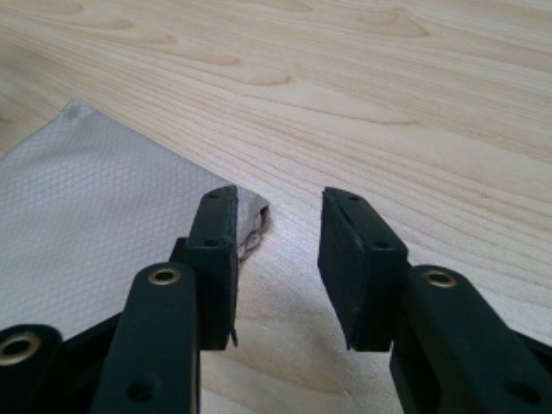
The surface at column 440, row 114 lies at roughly 172 millimeters from the camera.
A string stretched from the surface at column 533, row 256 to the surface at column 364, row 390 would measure 75 millimeters.
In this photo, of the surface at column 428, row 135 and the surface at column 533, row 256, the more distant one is the surface at column 428, row 135.
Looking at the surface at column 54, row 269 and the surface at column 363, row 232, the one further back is the surface at column 54, row 269.
